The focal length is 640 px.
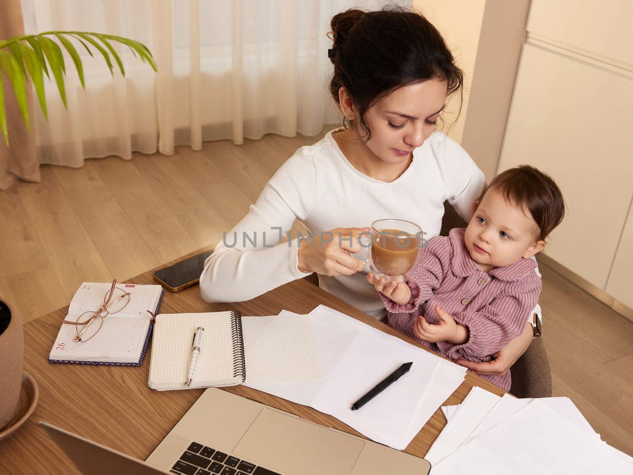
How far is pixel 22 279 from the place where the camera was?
268 cm

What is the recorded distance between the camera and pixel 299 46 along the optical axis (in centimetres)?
406

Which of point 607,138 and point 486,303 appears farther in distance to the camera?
point 607,138

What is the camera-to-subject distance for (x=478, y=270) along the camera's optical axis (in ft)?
4.81

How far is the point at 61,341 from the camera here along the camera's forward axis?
1.16 meters

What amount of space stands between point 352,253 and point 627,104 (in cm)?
161

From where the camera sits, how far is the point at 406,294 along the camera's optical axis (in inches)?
53.0

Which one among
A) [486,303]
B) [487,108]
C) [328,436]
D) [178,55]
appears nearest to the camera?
[328,436]

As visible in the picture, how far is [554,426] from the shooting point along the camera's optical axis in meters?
1.05

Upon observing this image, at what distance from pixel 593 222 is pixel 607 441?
0.95 m

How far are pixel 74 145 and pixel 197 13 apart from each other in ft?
3.24

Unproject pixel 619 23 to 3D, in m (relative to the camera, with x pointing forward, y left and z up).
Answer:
(2.38, -1.14, 0.80)

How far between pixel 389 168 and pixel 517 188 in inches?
11.9

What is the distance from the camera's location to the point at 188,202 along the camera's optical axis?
11.0 ft

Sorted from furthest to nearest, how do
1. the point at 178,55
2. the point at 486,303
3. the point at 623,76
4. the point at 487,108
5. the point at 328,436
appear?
the point at 178,55 > the point at 487,108 > the point at 623,76 > the point at 486,303 > the point at 328,436

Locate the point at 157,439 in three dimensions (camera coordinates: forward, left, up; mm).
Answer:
(995, 247, -313)

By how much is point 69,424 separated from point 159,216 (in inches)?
89.5

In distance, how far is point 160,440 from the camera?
0.99 meters

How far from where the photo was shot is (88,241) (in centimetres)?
297

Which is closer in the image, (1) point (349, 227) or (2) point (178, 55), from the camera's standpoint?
(1) point (349, 227)

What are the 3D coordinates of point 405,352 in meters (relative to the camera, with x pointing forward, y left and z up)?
(1.20, -0.17, -0.22)

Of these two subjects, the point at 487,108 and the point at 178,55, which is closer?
the point at 487,108

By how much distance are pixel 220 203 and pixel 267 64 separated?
1078mm
